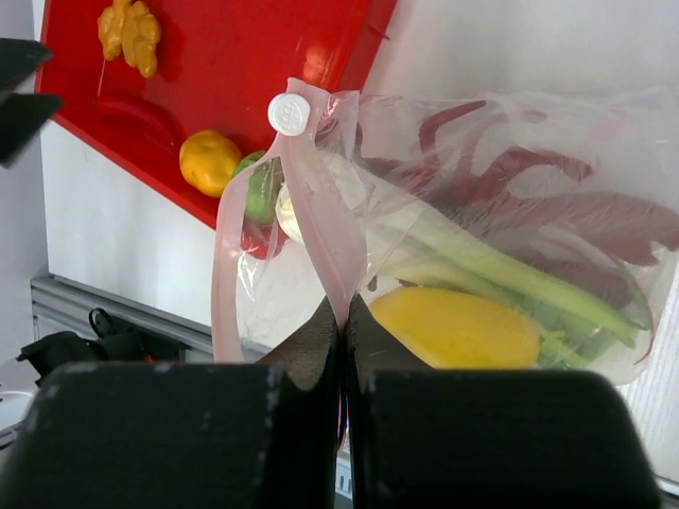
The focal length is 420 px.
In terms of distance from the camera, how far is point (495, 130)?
36.0cm

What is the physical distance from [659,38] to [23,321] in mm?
1028

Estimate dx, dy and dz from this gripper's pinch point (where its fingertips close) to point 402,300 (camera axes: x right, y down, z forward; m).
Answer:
(0.048, 0.024, 0.133)

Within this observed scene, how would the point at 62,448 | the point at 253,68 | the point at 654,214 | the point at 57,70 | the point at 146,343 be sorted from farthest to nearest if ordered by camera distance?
the point at 146,343 > the point at 57,70 > the point at 253,68 > the point at 654,214 > the point at 62,448

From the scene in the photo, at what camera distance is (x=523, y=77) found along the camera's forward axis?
1.190ft

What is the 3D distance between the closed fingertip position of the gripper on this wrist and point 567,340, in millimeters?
221

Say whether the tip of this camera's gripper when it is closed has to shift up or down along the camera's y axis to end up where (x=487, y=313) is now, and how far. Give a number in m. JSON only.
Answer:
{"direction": "down", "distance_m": 0.032}

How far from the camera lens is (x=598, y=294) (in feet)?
0.989

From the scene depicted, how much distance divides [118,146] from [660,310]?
1.946 feet

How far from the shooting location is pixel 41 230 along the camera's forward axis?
0.805m

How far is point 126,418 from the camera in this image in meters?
0.034

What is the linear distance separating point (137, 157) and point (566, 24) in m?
0.478

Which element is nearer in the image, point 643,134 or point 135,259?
point 643,134

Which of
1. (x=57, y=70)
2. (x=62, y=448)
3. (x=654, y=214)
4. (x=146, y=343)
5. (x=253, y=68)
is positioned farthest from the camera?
(x=146, y=343)

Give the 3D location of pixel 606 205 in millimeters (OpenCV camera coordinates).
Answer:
(215, -27, 321)

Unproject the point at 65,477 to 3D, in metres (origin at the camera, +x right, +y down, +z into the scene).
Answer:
(-0.020, 0.018, 0.031)

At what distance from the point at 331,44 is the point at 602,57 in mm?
252

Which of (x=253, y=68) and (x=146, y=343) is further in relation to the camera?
(x=146, y=343)

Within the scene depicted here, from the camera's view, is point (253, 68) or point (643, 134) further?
point (253, 68)

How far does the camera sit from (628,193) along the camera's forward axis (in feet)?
1.040

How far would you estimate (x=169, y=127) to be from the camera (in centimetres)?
55.5

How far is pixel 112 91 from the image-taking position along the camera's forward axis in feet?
1.970

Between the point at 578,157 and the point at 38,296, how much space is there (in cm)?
90.8

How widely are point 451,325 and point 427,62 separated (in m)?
0.255

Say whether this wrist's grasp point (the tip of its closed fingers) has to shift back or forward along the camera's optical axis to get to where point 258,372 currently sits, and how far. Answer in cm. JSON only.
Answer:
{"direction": "back", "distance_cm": 11.4}

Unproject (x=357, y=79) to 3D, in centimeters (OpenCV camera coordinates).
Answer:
(2.2, -15.0, 39.1)

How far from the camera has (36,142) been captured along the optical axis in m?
0.739
